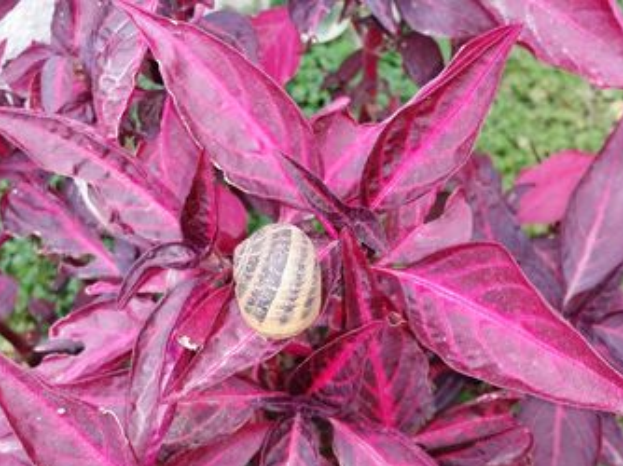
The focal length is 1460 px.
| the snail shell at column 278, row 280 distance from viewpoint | 35 cm |
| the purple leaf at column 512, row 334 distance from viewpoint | 37 cm |
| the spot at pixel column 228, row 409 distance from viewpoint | 40 cm |
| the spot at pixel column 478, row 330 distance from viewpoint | 37 cm |
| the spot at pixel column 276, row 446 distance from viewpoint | 40 cm |
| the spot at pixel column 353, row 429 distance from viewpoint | 41 cm |
